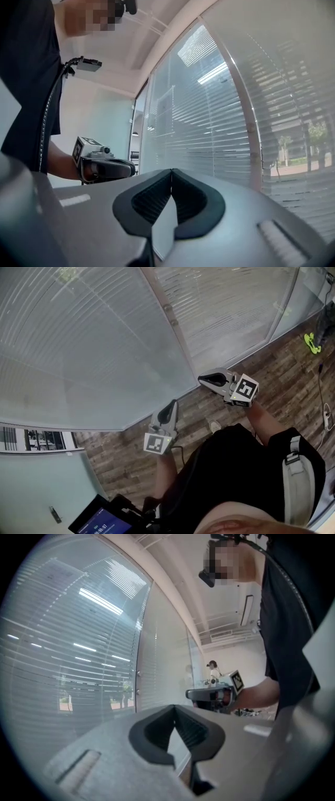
The blinds seen at [223, 124] lies at roughly 0.34 meters from the camera.
The spot at pixel [199, 47] lies at roughly 0.48 meters from the camera.
The spot at pixel [130, 133] lies at roughly 1.77 meters from the camera.
The spot at pixel [254, 149] lies at roughly 0.22 meters from the camera.
The spot at pixel [117, 155] lies at roughly 1.60 meters from the camera.
